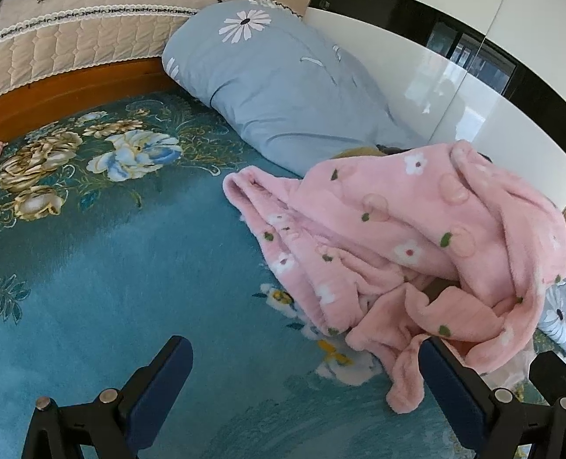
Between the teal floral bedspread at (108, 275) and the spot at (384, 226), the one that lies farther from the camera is the spot at (384, 226).
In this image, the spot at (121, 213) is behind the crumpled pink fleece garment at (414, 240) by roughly 5 cm.
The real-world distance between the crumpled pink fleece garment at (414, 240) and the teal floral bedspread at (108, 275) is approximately 37 cm.
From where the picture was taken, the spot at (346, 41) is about 134 cm away.
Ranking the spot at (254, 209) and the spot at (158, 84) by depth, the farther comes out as the spot at (158, 84).
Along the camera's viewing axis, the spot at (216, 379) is 22 cm out.
